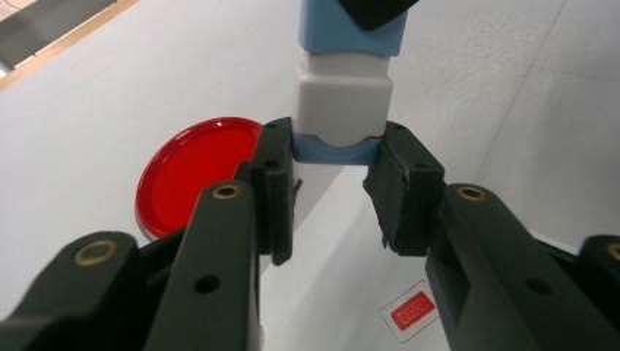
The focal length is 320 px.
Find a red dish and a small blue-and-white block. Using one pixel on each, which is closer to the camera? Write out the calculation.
Red dish: at (192, 171), depth: about 16.3 cm
Small blue-and-white block: at (344, 94), depth: about 9.4 cm
Comparison: 9.4 < 16.3
Closer to the camera: small blue-and-white block
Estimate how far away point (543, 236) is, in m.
0.121
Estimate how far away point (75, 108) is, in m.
0.247
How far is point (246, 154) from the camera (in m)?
0.161
